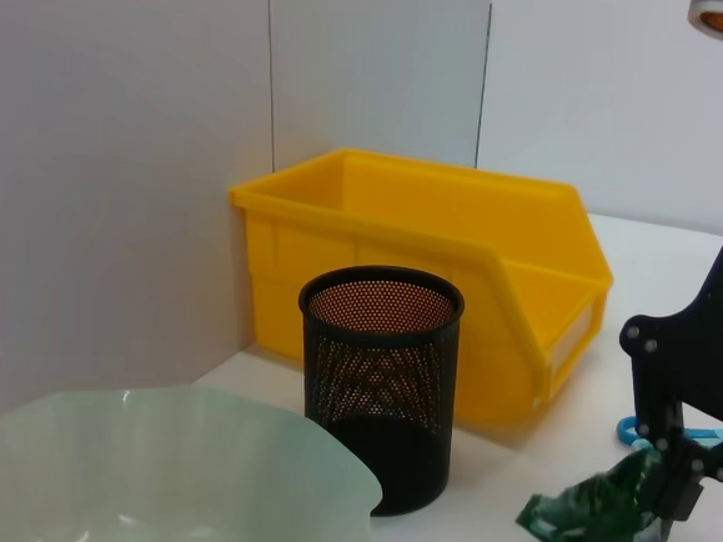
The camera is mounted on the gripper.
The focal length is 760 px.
Query: Camera-wise, pixel (577, 255) or pixel (367, 415), which is closer?
Result: pixel (367, 415)
Query: Quick one: pixel (54, 205) or pixel (365, 174), which is farther out from the camera?
Result: pixel (365, 174)
Query: Does pixel (512, 480) or pixel (600, 196) sit farther from the camera?
Result: pixel (600, 196)
Query: How far is it from pixel (367, 415) over to pixel (600, 196)?
Result: approx. 22.1 inches
Query: Find the distance between pixel (683, 18) and the camera.
Result: approx. 29.4 inches
Query: In three-dimensional space, how far apart are pixel (365, 174) and pixel (54, 205)?
Result: approx. 10.5 inches
